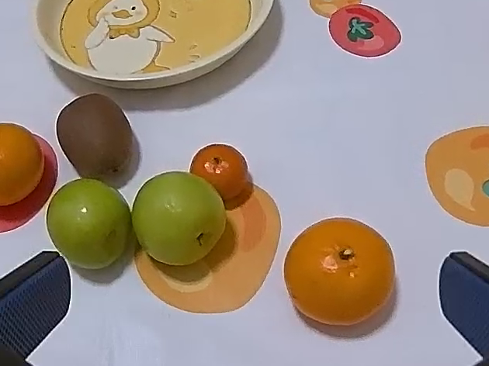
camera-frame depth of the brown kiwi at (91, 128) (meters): 0.373
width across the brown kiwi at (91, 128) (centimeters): 4.9
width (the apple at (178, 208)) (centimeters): 5.4
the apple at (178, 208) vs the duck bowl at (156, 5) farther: duck bowl
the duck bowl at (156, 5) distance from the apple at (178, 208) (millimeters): 227
